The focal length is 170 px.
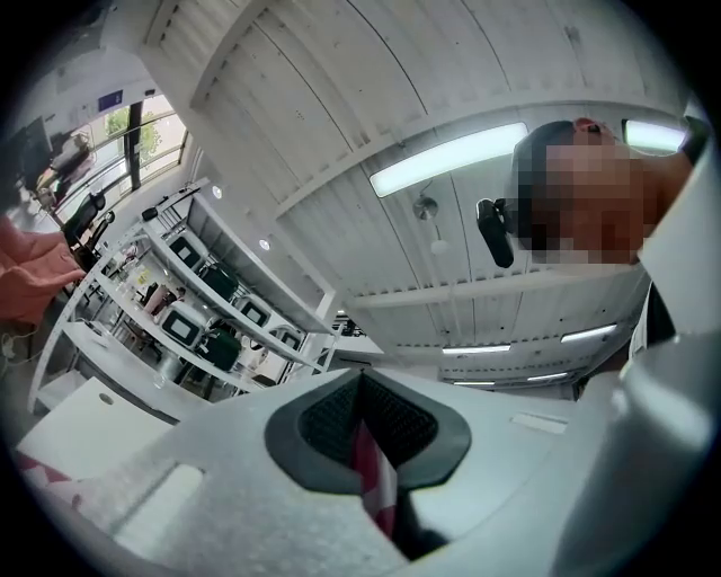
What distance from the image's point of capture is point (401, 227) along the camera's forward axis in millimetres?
1851

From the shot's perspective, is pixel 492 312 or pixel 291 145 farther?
pixel 492 312

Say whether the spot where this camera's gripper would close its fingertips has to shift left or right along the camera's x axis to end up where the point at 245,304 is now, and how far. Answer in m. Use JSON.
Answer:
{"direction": "left", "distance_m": 0.958}

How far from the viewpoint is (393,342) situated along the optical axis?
4.119 m

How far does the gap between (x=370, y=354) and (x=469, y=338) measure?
2710 mm

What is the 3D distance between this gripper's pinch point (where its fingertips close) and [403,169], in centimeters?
136.8

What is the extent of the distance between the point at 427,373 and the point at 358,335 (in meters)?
2.338

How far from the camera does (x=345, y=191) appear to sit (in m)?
1.727

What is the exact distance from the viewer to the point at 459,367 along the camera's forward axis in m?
4.261

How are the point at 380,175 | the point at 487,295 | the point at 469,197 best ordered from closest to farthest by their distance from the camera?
the point at 380,175 → the point at 469,197 → the point at 487,295

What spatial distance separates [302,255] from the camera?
7.628 feet

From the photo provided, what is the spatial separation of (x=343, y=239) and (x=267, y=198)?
3.804 ft

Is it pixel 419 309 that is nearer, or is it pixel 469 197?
pixel 469 197

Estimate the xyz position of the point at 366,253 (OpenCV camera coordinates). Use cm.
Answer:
(11.4, -44.1, 230.3)

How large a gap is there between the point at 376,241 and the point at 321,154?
117.9cm

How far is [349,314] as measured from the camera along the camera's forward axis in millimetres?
3174

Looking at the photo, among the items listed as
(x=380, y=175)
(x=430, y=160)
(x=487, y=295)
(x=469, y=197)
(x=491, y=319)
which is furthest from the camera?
(x=491, y=319)

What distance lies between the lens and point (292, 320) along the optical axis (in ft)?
6.862

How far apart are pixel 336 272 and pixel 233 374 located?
6.717 ft

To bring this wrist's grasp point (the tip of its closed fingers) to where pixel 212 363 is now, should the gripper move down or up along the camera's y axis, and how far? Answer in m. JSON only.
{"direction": "down", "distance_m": 0.505}

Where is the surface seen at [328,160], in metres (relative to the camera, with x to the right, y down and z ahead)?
(-0.307, -1.281, 1.508)

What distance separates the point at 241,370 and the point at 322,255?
158.41 inches

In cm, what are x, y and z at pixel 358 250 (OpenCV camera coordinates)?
(0.6, -47.6, 231.8)

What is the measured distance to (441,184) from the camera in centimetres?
138.4

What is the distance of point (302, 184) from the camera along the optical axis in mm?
1784

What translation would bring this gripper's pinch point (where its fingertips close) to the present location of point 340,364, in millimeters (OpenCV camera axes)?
(-599, 2625, 5295)

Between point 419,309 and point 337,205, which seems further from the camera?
point 419,309
